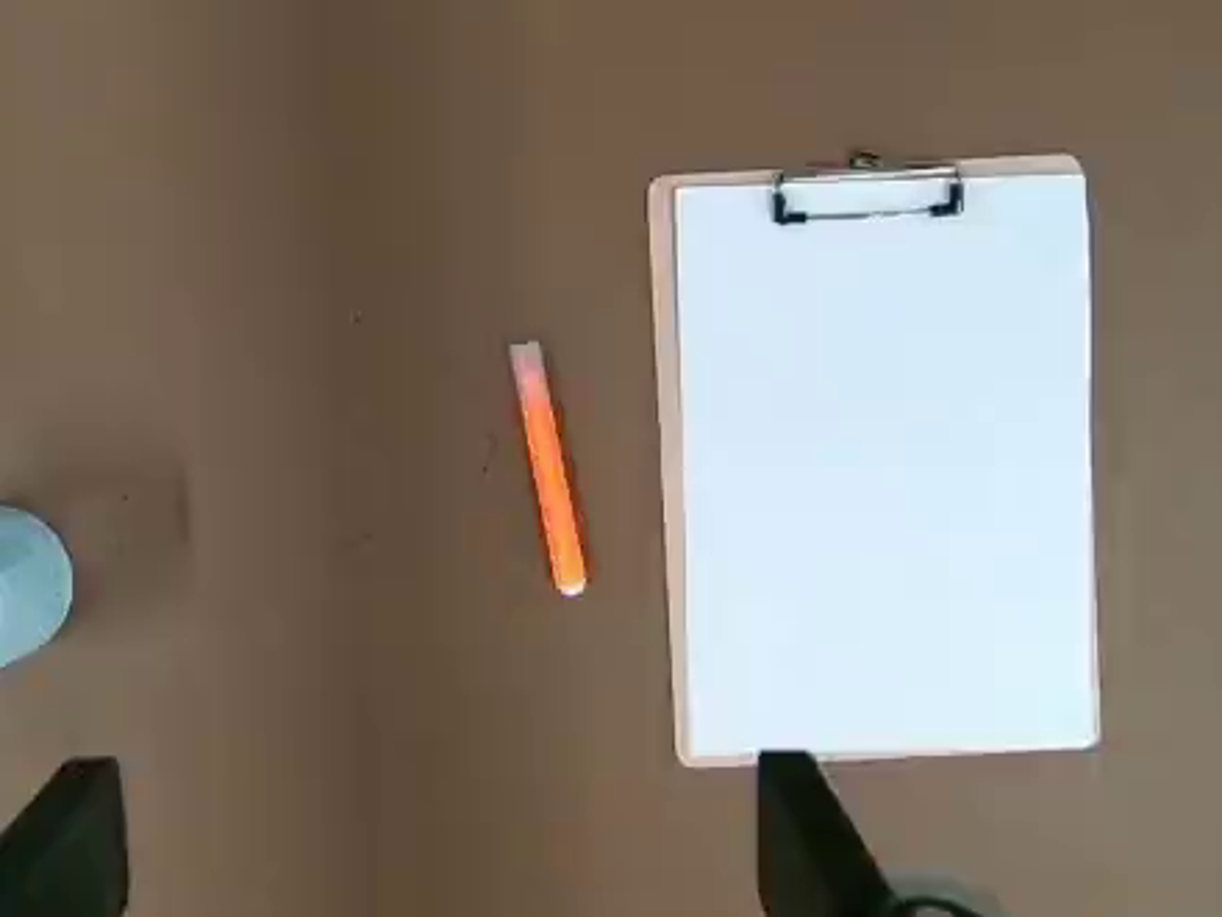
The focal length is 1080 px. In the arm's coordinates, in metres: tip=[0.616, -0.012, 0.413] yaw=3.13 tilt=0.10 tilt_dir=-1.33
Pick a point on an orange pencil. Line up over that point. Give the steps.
Orange pencil: at (548, 504)
Where the gripper would land: (517, 475)
Error right in the picture ≈ 0.016 m
Error up in the picture ≈ -0.014 m
Picture right, in the arm's axes = (cos(yaw), sin(yaw)) = (cos(3.13), sin(3.13)) = (-1.000, 0.012)
Picture up, in the arm's axes = (-sin(yaw), cos(yaw)) = (-0.012, -1.000)
Move = error right × picture right + error up × picture up = 0.016 × (-1.000, 0.012) + (-0.014) × (-0.012, -1.000) = (-0.016, 0.014) m
Target = tip + move = (0.616, -0.012) + (-0.016, 0.014) = (0.600, 0.002) m
Distance to move = √((-0.016)² + 0.014²) = 0.021 m
Lined up already (within 0.02 m)? 0.021 ≥ 0.02, so no
